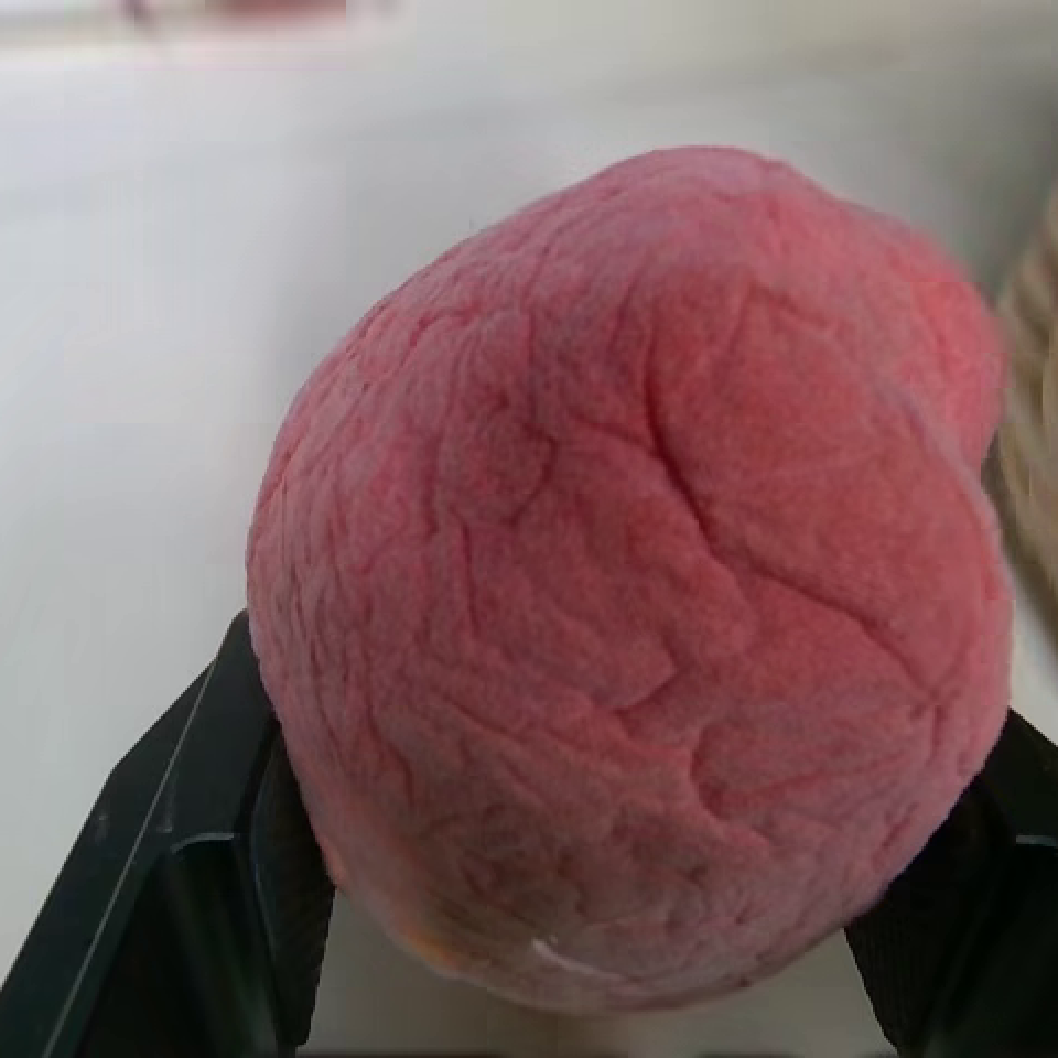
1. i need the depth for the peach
About 54 millimetres
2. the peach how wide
About 54 millimetres
